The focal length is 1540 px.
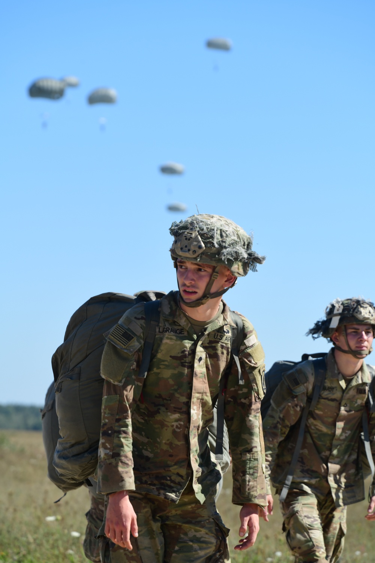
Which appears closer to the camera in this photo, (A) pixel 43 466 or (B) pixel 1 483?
(B) pixel 1 483

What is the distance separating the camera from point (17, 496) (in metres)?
30.6

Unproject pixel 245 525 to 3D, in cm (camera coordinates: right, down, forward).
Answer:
(37, 158, 1001)

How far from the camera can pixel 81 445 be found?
33.6ft

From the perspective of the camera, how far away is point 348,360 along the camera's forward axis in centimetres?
1562

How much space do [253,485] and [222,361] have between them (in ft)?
2.82

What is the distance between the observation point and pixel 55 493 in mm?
35594

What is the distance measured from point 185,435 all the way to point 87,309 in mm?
1635

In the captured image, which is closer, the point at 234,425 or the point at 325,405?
the point at 234,425

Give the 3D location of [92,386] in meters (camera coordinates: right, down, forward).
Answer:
(-0.64, 0.71, 10.37)

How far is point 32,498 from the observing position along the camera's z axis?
1155 inches

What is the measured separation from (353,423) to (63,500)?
16.5 metres

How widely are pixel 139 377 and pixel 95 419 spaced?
28.6 inches

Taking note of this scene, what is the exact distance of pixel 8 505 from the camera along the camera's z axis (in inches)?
1057

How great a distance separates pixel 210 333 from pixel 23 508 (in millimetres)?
17409

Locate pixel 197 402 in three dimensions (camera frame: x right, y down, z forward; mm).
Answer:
(67, 788, 10055)

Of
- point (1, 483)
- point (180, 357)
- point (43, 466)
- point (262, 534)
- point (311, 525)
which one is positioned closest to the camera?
point (180, 357)

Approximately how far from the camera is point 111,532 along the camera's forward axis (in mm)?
8984

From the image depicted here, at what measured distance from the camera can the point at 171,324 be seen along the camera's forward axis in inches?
389

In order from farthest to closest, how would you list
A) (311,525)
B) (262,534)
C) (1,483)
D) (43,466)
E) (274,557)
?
(43,466) → (1,483) → (262,534) → (274,557) → (311,525)

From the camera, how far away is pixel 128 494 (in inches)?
369

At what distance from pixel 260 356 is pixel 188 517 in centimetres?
120

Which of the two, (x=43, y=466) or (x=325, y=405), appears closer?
(x=325, y=405)
